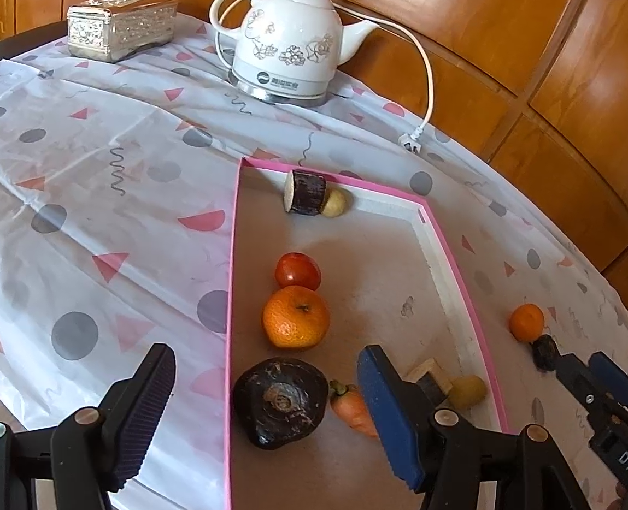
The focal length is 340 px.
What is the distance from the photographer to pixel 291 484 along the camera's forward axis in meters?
0.149

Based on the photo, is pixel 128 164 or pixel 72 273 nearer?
pixel 72 273

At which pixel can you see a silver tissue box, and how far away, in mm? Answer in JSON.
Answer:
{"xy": [119, 22], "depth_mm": 349}

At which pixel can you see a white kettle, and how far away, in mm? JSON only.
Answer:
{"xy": [287, 43], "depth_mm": 365}

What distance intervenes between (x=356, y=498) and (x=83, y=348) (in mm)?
179

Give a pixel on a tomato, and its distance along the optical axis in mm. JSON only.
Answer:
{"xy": [297, 271], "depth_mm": 216}

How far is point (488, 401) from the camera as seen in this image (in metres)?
0.207

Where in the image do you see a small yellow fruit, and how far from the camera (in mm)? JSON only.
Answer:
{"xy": [467, 391], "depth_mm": 206}

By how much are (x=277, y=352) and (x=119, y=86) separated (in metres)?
0.393

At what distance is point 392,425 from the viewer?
0.080 metres

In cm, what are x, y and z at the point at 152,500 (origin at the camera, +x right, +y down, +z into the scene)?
(-8.0, 13.2, 12.7)

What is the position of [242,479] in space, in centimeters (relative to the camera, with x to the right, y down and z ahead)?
(-3.3, 11.6, 14.2)

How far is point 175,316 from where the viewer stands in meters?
0.188

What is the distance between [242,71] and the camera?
0.410 meters

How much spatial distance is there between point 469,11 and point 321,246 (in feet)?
1.498

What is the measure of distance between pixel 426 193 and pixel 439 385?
0.262 metres

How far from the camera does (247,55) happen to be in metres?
0.391

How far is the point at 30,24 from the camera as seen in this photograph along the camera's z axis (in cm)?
61.2

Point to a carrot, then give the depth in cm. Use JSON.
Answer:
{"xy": [353, 408], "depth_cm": 17.0}

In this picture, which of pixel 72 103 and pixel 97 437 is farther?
pixel 72 103

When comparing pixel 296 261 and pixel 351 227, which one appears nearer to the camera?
pixel 296 261

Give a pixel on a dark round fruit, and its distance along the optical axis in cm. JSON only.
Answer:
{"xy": [279, 402], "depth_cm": 15.4}

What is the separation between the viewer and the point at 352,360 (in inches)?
8.39
